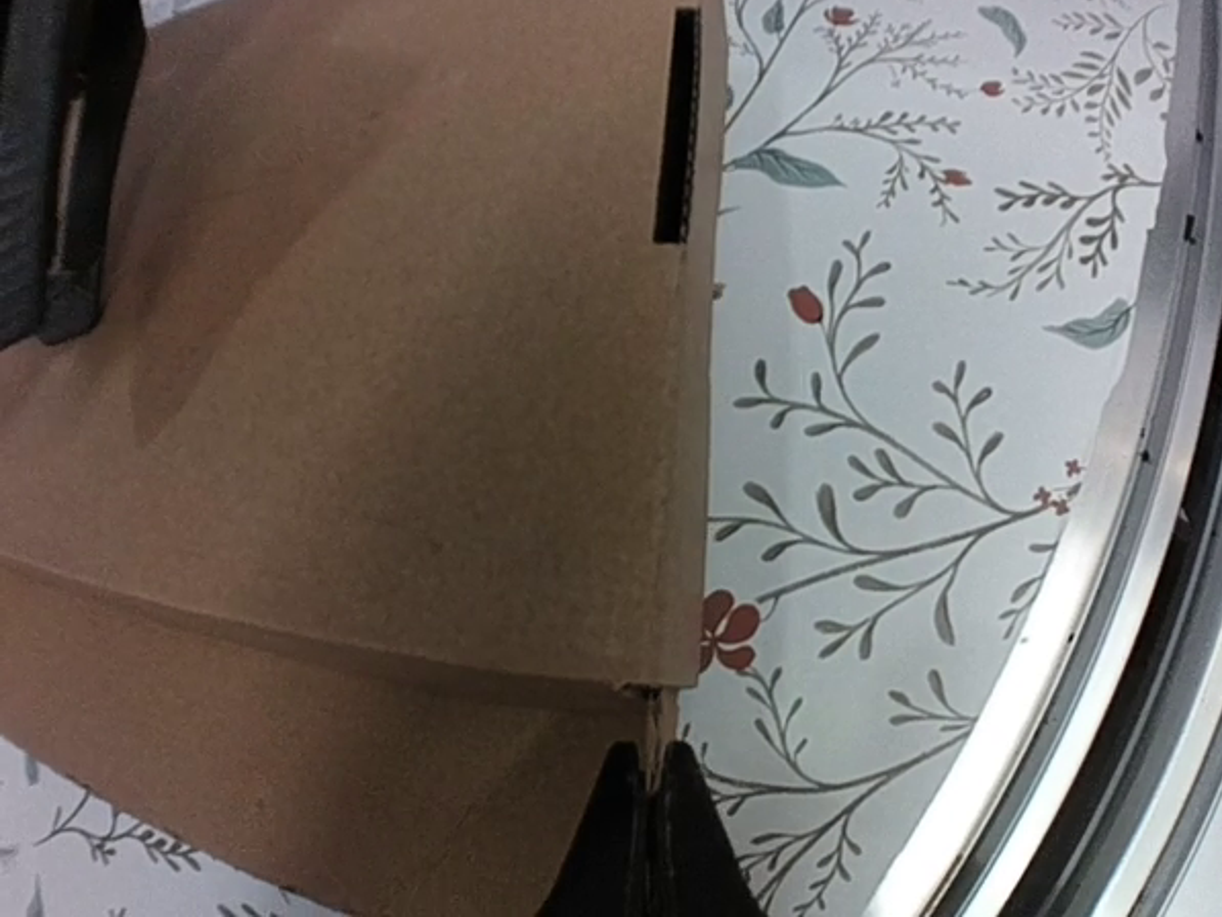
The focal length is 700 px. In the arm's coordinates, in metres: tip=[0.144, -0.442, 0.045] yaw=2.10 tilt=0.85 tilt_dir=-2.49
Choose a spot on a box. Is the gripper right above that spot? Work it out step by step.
Box: pixel (353, 512)
Going straight down, the gripper lands at: (651, 775)
Gap right in the image ≈ -0.039 m
Gap up in the image ≈ 0.036 m
Image right, in the arm's axes = (cos(yaw), sin(yaw)) = (cos(2.10), sin(2.10)) = (-0.505, 0.863)
Image up, in the arm's axes = (-sin(yaw), cos(yaw)) = (-0.863, -0.505)
Move = gap right * image right + gap up * image up = -0.039 * (-0.505, 0.863) + 0.036 * (-0.863, -0.505) = (-0.011, -0.052) m
New position = tip + move = (0.144, -0.442) + (-0.011, -0.052) = (0.133, -0.494) m
Length of the move = sqrt((-0.011)^2 + (-0.052)^2) = 0.053 m
Lined up (within 0.02 m)? 0.053 >= 0.02, so no
